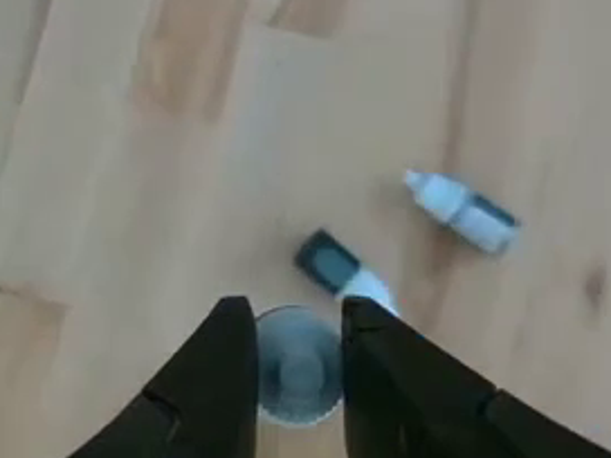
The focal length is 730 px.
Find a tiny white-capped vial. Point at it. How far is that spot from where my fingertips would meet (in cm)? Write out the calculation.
Where the fingertips would meet: pixel (311, 338), depth ≈ 10.9 cm
Tiny white-capped vial: pixel (448, 198), depth ≈ 30.0 cm
Ahead = object depth - fingertip depth = 30.0 - 10.9 = 19.1 cm
Right of the fingertips ≈ 7.5 cm
Down from the fingertips ≈ -2.5 cm
Total distance = sqrt(ahead^2 + right^2 + down^2) = sqrt(19.1^2 + 7.5^2 + (-2.5)^2) = 20.7 cm
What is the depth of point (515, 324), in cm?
30.6
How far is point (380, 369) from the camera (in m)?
0.09
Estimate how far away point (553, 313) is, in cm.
30.7
